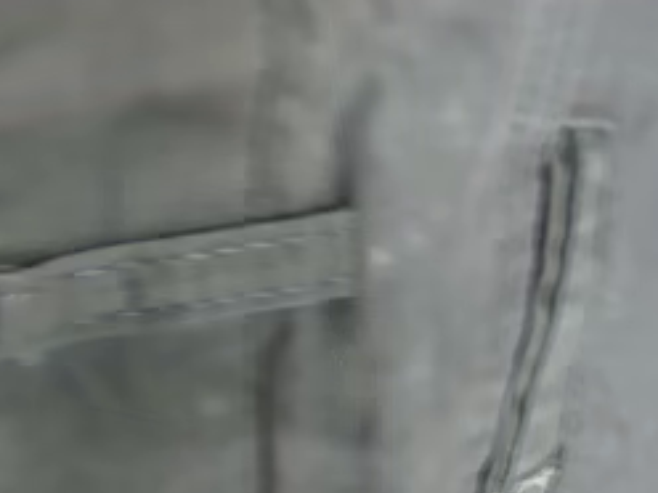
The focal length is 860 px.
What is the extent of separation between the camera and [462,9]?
0.498ft

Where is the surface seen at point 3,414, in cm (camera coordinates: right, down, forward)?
(-4.0, 2.1, 10.1)

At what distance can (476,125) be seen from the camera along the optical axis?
16.0 cm

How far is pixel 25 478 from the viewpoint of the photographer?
0.341 ft

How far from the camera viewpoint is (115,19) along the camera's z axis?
4.03 inches

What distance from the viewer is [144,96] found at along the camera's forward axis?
0.11 meters

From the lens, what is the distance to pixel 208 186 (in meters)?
0.12

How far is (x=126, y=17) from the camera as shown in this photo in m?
0.10

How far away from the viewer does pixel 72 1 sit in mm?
98

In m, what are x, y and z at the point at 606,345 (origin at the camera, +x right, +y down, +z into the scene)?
(0.061, 0.023, 0.209)

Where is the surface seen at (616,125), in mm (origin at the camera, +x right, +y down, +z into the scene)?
(58, -25, 195)

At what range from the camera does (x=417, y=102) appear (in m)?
0.15
